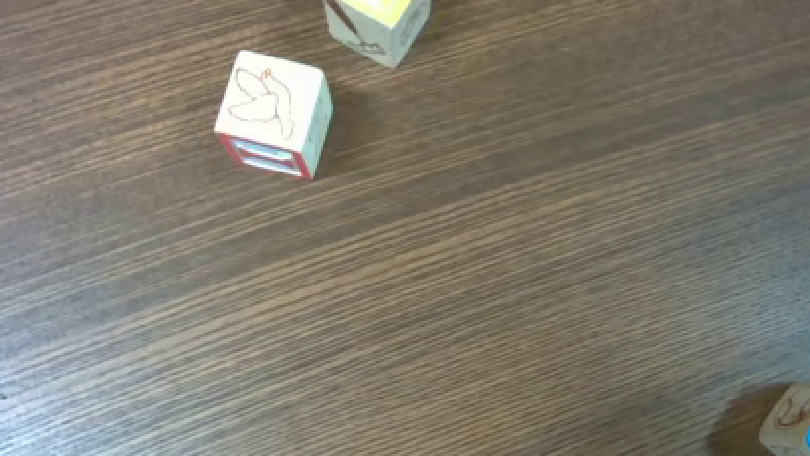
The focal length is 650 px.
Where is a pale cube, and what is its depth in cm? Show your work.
Pixel: (274, 110)
Opposite edges: (223, 101), (327, 128)
Size in pixels = sqrt((327 - 223)^2 + (128 - 101)^2) = 107 px
True size ≈ 3.5 cm
Distance = focal length * true size / size in pixels = 650 * 3.5 / 107 = 21.3 cm
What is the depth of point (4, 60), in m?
0.235
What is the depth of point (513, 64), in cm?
25.7
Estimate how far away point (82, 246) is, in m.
0.229
